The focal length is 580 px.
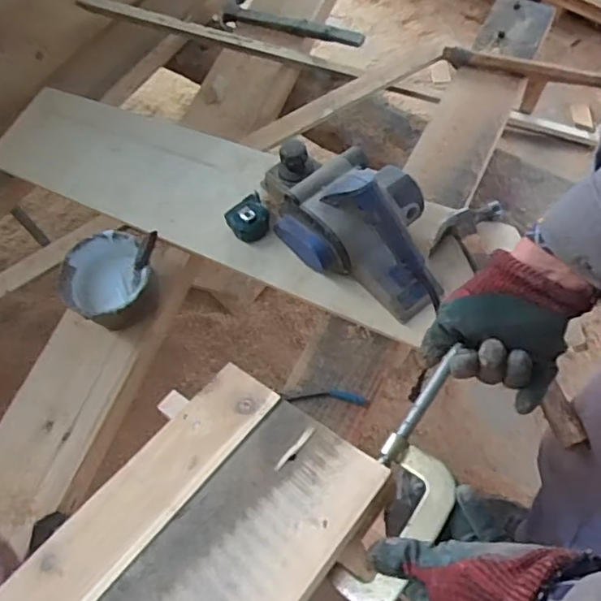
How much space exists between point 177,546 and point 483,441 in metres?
0.936

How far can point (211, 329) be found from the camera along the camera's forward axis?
1433mm

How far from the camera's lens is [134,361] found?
0.872 m

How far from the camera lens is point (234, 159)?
39.45 inches

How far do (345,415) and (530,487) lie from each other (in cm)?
65.4

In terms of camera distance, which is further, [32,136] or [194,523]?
[32,136]

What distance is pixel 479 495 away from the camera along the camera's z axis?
119.1 cm

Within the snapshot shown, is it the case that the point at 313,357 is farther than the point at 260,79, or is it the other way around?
the point at 260,79

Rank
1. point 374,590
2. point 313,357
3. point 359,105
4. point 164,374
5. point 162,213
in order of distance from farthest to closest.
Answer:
point 164,374 > point 359,105 > point 162,213 > point 313,357 > point 374,590

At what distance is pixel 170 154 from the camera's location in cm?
101.4

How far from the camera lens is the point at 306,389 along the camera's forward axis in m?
0.800

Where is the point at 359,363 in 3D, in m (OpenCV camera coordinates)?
(0.083, 0.088, 0.811)

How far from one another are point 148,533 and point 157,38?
105.0 cm

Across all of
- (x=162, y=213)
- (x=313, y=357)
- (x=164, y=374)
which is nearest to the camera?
(x=313, y=357)

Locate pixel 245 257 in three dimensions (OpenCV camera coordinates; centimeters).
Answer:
(-8.5, -6.6, 89.3)

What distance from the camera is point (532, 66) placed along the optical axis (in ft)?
3.355

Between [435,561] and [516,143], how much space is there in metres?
1.382

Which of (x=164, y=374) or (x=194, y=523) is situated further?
(x=164, y=374)

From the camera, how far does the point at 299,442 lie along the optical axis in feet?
1.613

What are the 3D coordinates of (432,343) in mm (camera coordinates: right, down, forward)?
(116, 38, 508)

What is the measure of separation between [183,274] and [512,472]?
2.668ft

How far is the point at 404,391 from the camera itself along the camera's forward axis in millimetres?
1327

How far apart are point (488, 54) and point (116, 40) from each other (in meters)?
0.758
